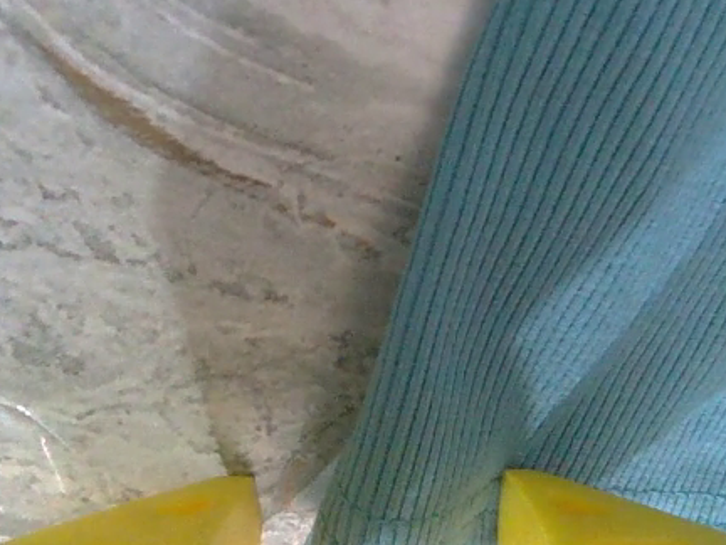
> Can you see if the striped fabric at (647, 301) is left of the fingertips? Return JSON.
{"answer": false}
